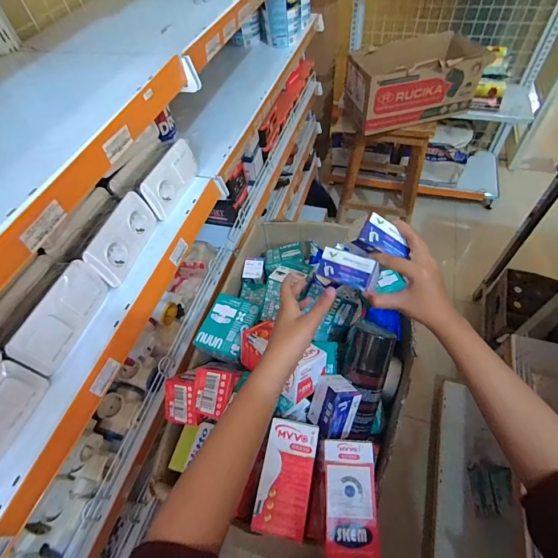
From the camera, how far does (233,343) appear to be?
56.6cm

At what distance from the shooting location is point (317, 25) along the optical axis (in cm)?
126.6

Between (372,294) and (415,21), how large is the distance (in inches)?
85.05

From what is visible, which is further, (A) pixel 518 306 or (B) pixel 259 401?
(A) pixel 518 306

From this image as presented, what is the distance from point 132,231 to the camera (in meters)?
0.58

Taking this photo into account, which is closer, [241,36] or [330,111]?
[241,36]

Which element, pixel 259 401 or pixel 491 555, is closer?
pixel 259 401

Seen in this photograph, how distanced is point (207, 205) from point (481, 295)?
58.83 inches

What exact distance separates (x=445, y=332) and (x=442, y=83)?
4.002 ft

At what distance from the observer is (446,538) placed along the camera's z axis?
1.11m

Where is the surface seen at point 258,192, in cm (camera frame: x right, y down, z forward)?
(-6.2, -25.4, 101.2)

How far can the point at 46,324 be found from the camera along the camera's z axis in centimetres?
45.7

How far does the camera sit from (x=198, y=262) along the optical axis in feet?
2.54

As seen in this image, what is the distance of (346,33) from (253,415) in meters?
2.31

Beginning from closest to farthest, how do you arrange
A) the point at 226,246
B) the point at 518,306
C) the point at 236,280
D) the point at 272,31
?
the point at 236,280, the point at 226,246, the point at 272,31, the point at 518,306

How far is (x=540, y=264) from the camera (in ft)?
5.66

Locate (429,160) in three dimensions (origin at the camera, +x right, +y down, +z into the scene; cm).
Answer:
(87.1, -68.7, 200.3)

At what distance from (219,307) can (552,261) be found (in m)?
1.79

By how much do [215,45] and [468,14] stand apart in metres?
1.94

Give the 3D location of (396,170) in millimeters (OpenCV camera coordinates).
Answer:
(688, -641, 2037)

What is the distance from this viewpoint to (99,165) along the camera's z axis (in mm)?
408

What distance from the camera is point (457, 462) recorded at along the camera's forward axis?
119.0 centimetres

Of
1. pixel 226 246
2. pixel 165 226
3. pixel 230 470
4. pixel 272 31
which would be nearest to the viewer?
pixel 230 470
